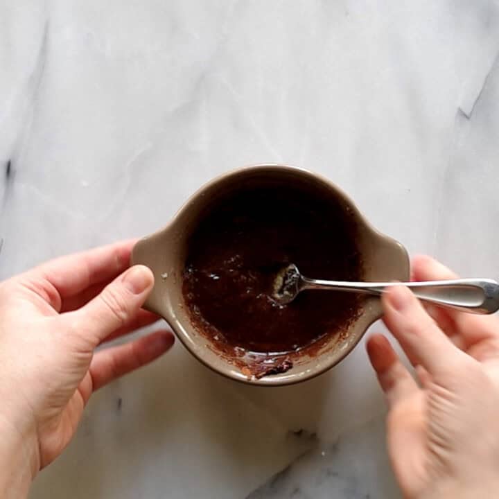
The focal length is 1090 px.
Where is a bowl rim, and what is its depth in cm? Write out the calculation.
Location: (224, 364)
Edge pixels: (244, 383), (286, 165)
Size in pixels = √((286 - 244)² + (383 - 165)²) = 222 px
Actual size ≈ 13.1 cm
Distance from the camera = focal length × actual size / size in pixels = 1090 × 13.1 / 222 = 64.3 cm
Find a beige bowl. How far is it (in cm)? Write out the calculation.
Location: (175, 254)
Edge pixels: (132, 262), (406, 278)
Size in pixels = √((406 - 132)² + (278 - 262)²) = 274 px
Actual size ≈ 16.4 cm
Distance from the camera = focal length × actual size / size in pixels = 1090 × 16.4 / 274 = 65.2 cm
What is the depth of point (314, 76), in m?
0.70
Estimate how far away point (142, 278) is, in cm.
61.6
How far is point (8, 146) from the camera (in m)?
0.70
